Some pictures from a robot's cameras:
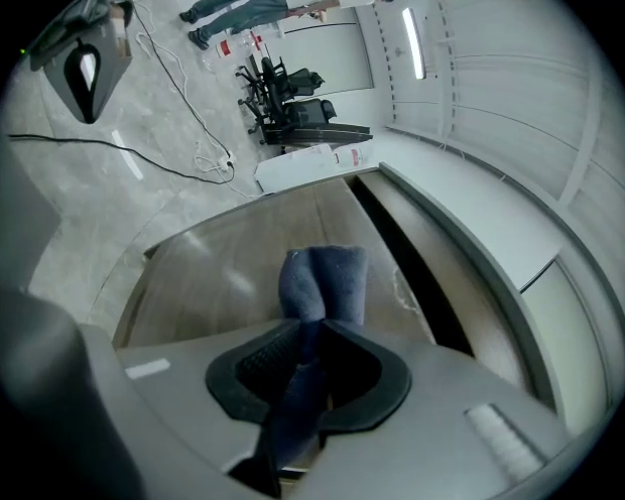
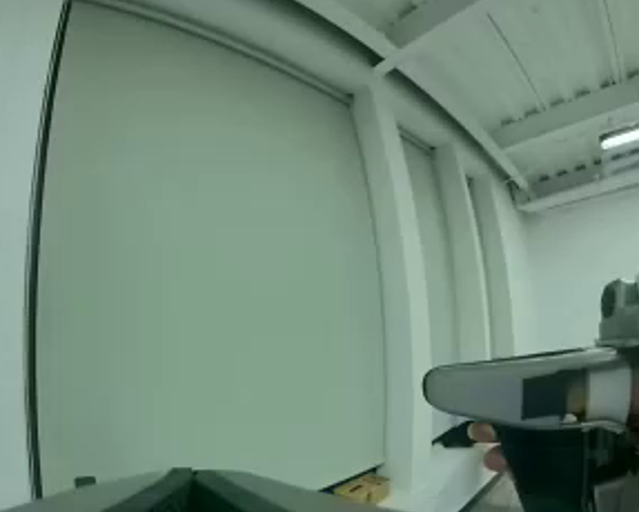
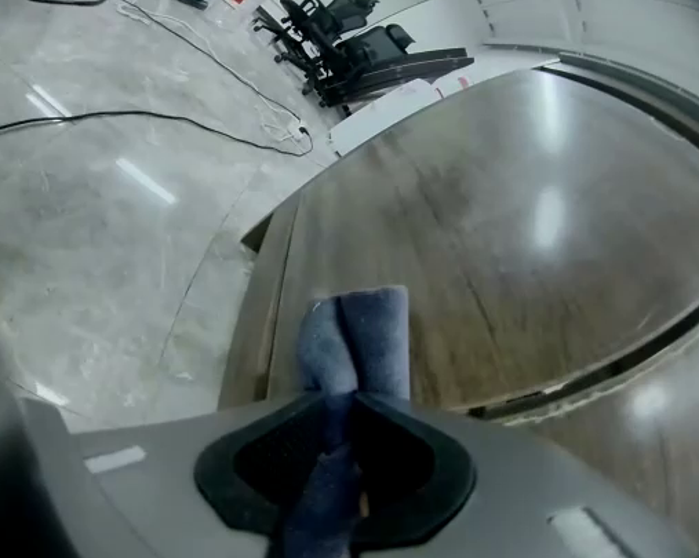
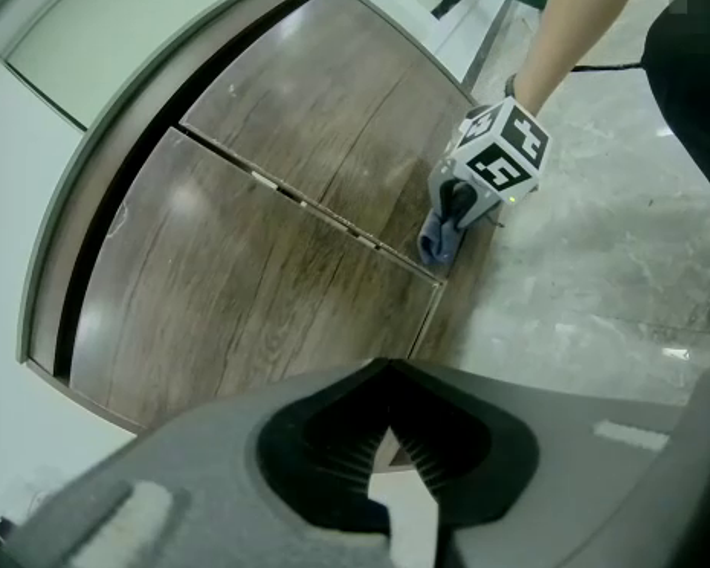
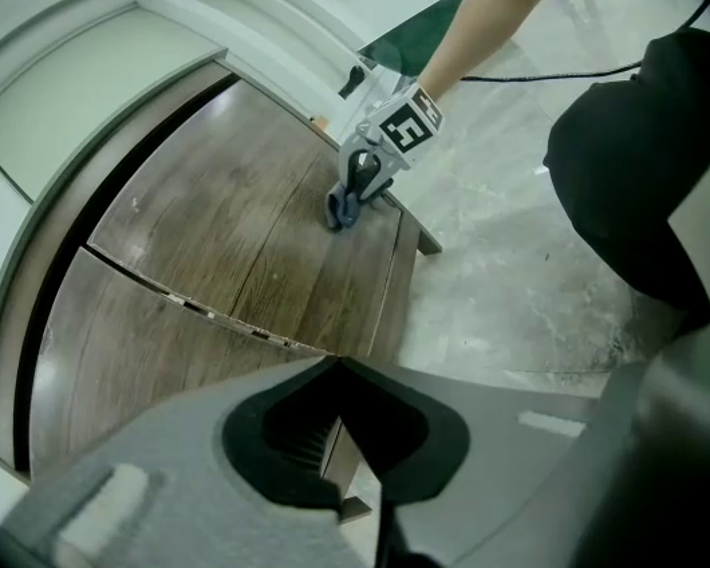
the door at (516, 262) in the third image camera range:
10.7cm
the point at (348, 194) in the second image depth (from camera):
180.4cm
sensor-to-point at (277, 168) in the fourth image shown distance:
25.8cm
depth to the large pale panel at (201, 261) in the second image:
108.1cm
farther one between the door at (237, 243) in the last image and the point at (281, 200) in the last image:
the point at (281, 200) in the last image
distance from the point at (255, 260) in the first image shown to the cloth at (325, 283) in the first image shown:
11.2cm
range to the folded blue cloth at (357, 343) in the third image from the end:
12.1cm
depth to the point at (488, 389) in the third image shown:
8.4cm
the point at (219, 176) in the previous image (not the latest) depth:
23.7cm
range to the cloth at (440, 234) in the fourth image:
34.5cm
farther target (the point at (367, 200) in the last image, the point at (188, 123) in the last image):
the point at (367, 200) in the last image
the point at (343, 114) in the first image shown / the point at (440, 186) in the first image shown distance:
306.0cm
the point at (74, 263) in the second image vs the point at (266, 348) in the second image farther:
the point at (266, 348) in the second image
